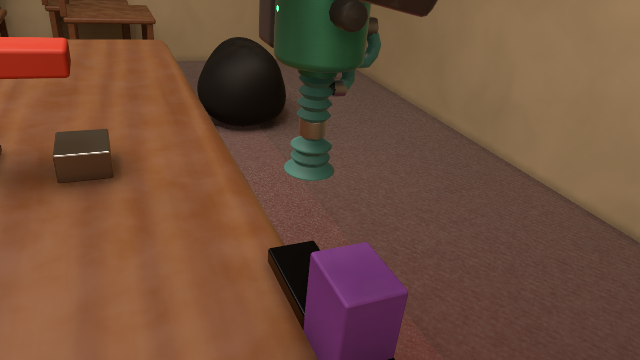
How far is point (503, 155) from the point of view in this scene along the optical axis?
242.3 cm

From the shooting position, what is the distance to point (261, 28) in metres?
0.228

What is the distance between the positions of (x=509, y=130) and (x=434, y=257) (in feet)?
3.466

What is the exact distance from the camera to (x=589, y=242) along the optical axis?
180.1 cm

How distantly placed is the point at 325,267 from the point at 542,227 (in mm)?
1819

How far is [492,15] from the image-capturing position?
238.4 centimetres

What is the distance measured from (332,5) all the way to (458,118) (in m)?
2.659

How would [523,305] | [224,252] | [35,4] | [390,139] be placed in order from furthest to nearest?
[35,4] > [390,139] > [523,305] > [224,252]

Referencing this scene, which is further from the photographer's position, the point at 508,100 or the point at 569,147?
the point at 508,100

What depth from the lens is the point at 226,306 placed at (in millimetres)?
333

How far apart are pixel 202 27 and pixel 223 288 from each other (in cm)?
341.3

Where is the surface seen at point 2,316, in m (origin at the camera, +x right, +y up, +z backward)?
(-0.205, -0.088, -0.307)

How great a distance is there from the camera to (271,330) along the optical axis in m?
0.317

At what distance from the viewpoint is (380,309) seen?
0.856 ft

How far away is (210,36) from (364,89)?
1.215m

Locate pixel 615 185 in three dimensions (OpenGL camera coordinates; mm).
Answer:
(1178, -22, -1895)

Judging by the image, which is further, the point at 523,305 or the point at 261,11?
the point at 523,305

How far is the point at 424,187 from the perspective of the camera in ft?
6.811

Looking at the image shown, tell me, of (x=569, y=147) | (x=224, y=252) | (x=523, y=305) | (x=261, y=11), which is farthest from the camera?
(x=569, y=147)

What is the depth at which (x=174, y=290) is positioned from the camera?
34.2cm

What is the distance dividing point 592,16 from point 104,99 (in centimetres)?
194.1

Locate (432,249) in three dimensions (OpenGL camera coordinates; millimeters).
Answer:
(395, -244, -1668)

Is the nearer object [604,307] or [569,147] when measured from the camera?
[604,307]
